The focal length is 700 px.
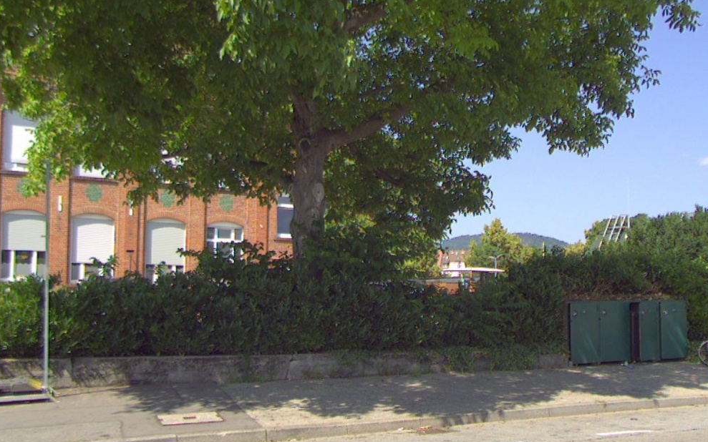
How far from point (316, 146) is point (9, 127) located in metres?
20.7

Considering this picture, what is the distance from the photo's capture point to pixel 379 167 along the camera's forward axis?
1578 centimetres

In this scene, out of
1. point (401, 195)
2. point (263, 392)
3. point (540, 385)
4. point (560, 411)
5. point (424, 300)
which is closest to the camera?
point (560, 411)

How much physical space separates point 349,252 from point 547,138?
519 cm

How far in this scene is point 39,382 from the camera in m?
9.74

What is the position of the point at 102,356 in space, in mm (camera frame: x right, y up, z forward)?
(-3655, -1901, 10193)

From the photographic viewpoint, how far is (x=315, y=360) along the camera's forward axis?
1146 centimetres

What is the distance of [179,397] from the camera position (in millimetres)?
9441

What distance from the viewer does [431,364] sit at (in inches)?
483

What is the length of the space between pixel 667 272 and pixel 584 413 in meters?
6.77

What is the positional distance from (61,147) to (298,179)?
19.9 ft

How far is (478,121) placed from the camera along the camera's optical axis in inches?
456

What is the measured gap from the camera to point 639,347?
46.5ft

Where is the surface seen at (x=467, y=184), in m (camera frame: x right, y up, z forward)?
(2.44, 0.74, 15.14)

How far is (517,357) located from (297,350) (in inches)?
171

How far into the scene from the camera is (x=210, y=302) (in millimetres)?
10987

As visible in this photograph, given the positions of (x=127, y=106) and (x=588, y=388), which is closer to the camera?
(x=127, y=106)

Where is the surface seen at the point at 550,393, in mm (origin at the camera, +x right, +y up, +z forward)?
(2908, -2441, 10220)

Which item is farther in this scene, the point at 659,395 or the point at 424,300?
the point at 424,300

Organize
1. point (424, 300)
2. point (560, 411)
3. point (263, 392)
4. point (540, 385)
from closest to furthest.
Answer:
point (560, 411) < point (263, 392) < point (540, 385) < point (424, 300)

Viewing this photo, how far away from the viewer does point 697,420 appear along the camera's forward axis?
842 cm

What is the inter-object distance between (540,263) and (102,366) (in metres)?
8.22

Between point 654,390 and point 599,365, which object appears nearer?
point 654,390
